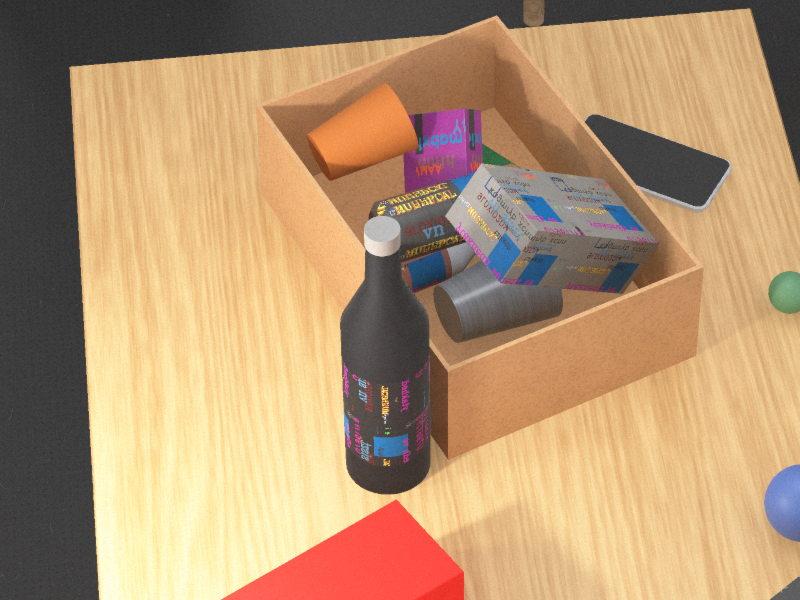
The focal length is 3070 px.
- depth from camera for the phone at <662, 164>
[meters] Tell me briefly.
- In camera coordinates, the phone at <662, 164> has a depth of 2.99 metres.
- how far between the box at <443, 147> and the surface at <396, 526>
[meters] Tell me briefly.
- The Euclidean distance from the box at <443, 147> to the surface at <396, 526> measures 0.45 metres.
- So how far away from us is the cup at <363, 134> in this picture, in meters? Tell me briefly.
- The cup at <363, 134> has a depth from the camera of 2.85 metres.
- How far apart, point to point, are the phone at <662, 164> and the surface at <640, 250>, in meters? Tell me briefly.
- The Euclidean distance from the phone at <662, 164> to the surface at <640, 250> measures 0.22 metres.
